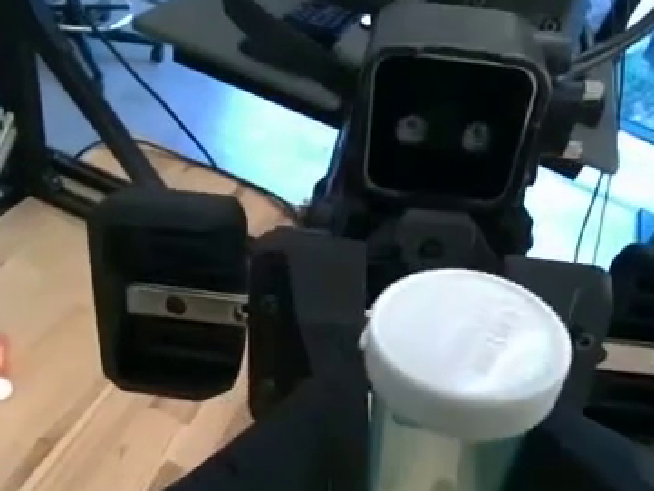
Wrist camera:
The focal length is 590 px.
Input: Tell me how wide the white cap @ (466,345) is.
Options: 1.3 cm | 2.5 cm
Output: 2.5 cm
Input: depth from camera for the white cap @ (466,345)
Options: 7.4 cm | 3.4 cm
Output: 7.4 cm
